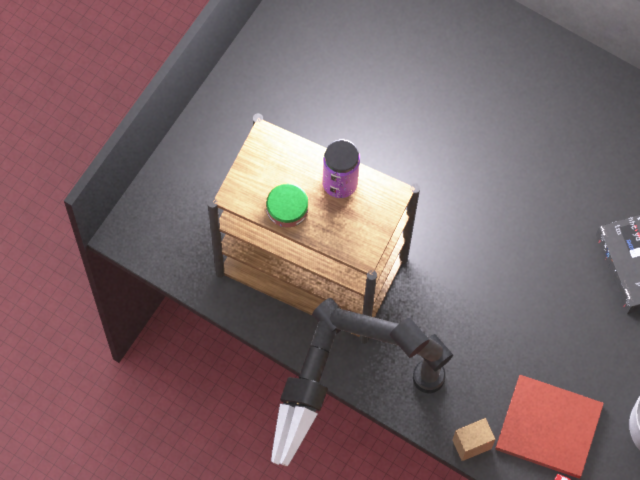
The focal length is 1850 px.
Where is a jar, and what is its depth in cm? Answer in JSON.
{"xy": [341, 168], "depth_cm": 359.2}
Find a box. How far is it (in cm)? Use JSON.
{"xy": [473, 439], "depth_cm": 390.0}
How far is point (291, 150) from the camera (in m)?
3.76
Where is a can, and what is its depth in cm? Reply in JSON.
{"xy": [287, 205], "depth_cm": 367.8}
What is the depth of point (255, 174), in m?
3.74
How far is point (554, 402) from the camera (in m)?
4.00
